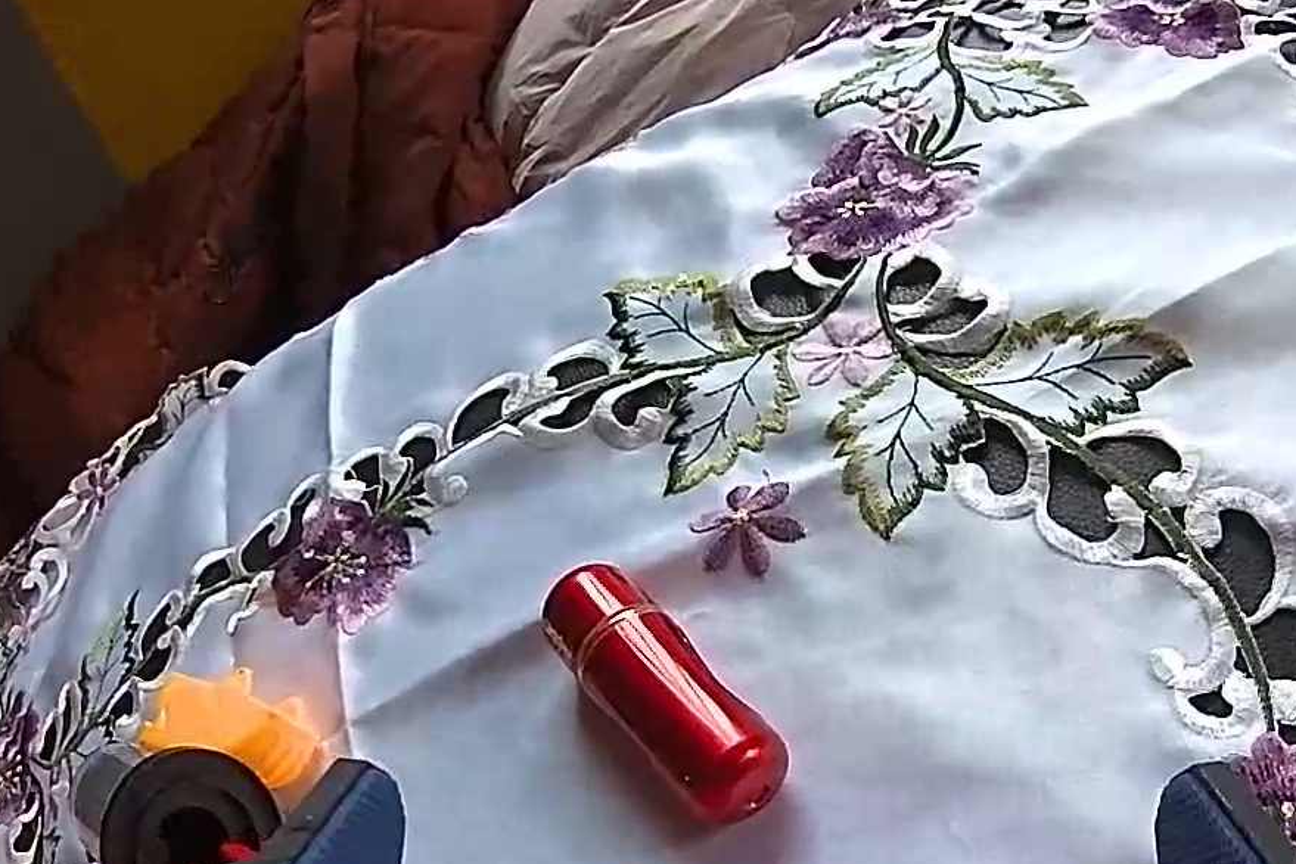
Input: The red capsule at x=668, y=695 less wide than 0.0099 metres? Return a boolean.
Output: false
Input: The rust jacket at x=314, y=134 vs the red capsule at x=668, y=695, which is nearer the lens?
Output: the red capsule
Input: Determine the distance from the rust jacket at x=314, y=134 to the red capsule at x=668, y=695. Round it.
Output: about 50 centimetres
